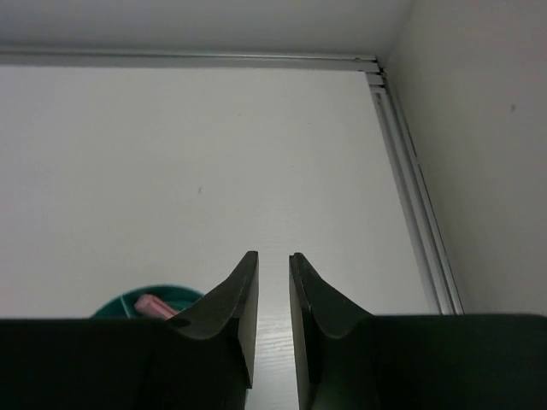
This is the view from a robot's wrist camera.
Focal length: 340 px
Say how far the tool tip is from the translucent pink stick. Measure in centimeters. A rough figure will do.
Answer: About 19 cm.
